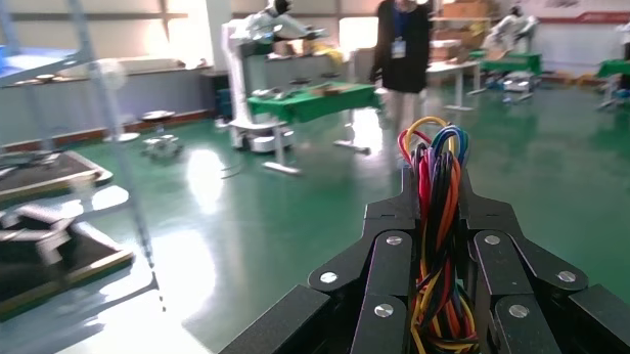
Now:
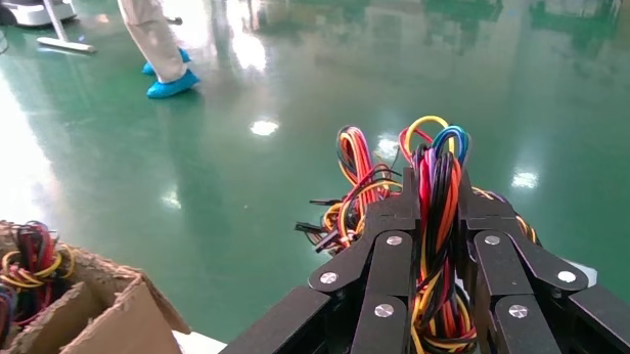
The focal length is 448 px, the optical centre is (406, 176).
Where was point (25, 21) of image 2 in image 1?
[258, 149]
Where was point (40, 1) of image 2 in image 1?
[272, 134]
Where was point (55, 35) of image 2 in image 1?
[276, 160]
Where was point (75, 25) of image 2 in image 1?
[291, 152]
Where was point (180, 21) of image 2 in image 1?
[368, 151]
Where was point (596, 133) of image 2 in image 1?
out of view
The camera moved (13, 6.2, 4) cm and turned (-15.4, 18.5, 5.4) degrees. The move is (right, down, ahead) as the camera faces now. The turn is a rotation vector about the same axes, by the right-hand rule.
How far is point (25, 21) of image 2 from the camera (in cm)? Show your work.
Match in image 1: (258, 149)
Lens distortion: small
Without the rotation = (258, 149) rotated by (15.4, -18.5, -5.4) degrees = (46, 30)
Disparity in x = 46 - 25 = 21 px
Pixels from centre = 46 - 406 = -360 px
Depth = (focal length · move right - pixels from centre · move ahead) / disparity = (448 · 13 - (-360) · 4) / 21 = (5824 - (-1440)) / 21 = 7264 / 21 = 345.9 cm
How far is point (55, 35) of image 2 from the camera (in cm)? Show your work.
Match in image 1: (276, 160)
Lens distortion: small
Without the rotation = (276, 160) rotated by (15.4, -18.5, -5.4) degrees = (76, 44)
Disparity in x = 76 - 55 = 21 px
Pixels from centre = 76 - 406 = -330 px
Depth = (focal length · move right - pixels from centre · move ahead) / disparity = (448 · 13 - (-330) · 4) / 21 = (5824 - (-1320)) / 21 = 7144 / 21 = 340.2 cm
